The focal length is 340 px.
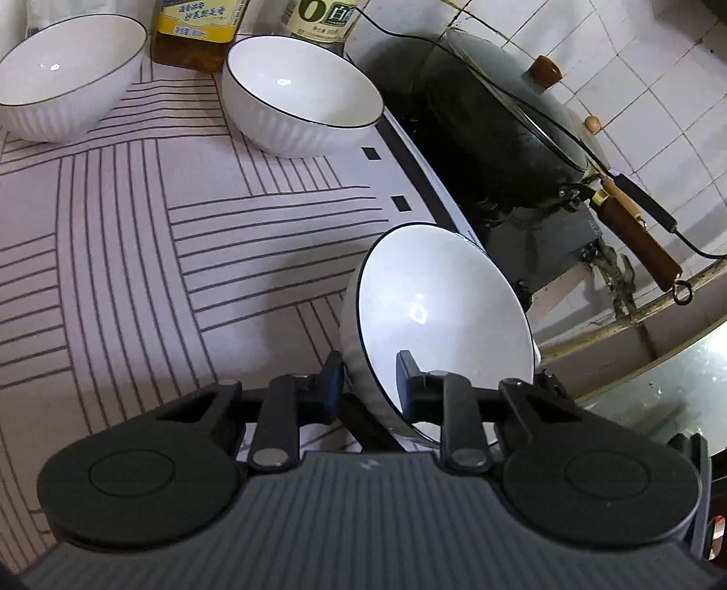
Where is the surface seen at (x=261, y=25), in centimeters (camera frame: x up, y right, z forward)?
(28.6, -12.0, 28.8)

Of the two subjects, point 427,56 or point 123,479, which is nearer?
point 123,479

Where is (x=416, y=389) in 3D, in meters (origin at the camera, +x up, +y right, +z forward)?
(-0.034, 0.015, 0.102)

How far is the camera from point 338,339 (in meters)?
0.194

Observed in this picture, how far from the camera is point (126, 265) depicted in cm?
14.5

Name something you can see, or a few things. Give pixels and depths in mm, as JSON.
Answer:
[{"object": "black wok", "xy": [500, 136], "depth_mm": 310}, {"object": "striped cloth", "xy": [136, 250], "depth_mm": 152}]

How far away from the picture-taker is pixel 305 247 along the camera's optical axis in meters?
0.211

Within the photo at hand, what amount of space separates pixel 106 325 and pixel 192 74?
0.752 feet

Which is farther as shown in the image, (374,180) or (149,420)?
(374,180)

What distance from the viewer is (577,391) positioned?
0.852 m

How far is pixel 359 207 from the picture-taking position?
253mm

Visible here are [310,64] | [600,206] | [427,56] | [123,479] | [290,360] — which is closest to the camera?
[123,479]

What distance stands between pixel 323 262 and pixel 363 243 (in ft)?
0.124

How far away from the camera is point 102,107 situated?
0.132 m

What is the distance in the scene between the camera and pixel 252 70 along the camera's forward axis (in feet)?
0.674

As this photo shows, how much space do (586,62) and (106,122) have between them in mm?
963

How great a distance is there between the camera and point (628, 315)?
2.268ft

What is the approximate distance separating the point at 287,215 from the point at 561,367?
973 millimetres
